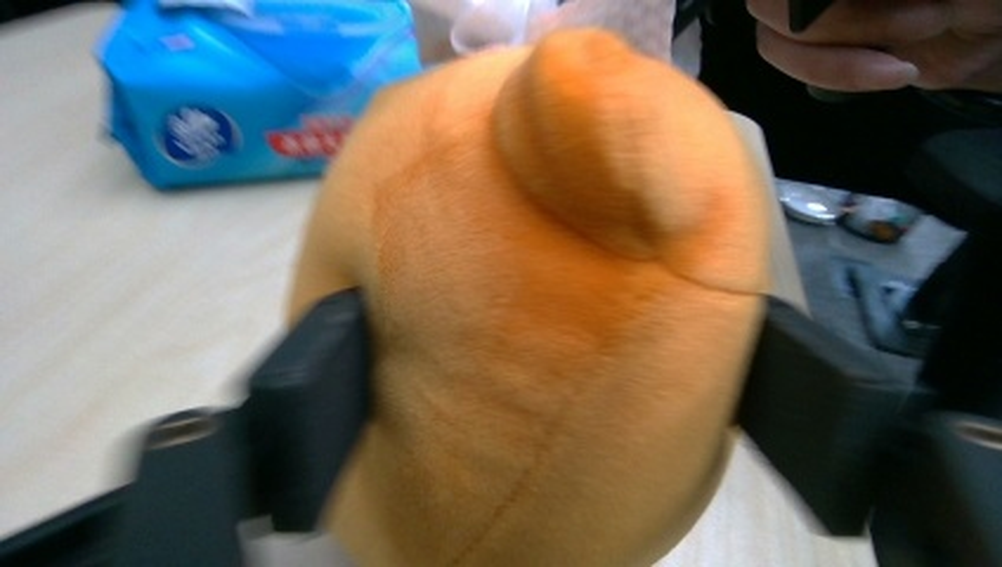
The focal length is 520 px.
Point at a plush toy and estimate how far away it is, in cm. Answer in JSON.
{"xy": [532, 343], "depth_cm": 7.4}
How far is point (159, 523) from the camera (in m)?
0.048
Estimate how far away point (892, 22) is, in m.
0.155
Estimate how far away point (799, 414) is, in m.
0.074
